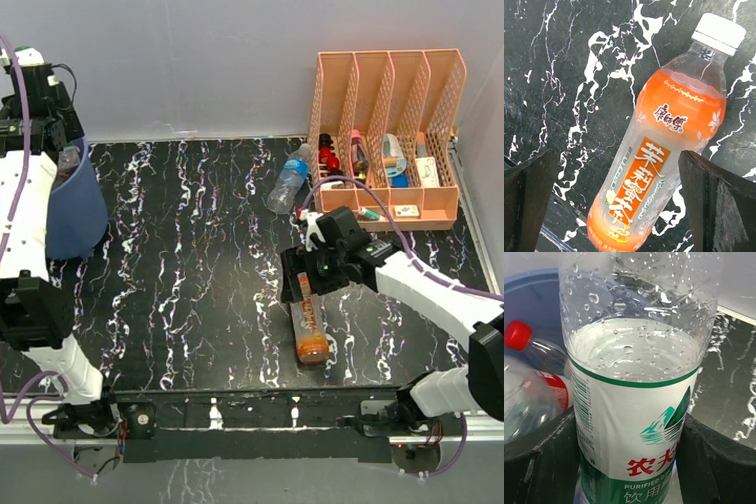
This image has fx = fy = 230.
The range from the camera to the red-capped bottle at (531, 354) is 28.1 cm.
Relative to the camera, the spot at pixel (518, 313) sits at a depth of 25.2 cm.
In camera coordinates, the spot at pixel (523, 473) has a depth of 6.4 cm.
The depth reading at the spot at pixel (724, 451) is 7.2 cm.
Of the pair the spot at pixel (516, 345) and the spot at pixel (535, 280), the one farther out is the spot at pixel (516, 345).
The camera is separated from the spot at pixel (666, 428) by 9.6 cm.
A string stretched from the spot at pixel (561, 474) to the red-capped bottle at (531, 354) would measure 21.8 cm.
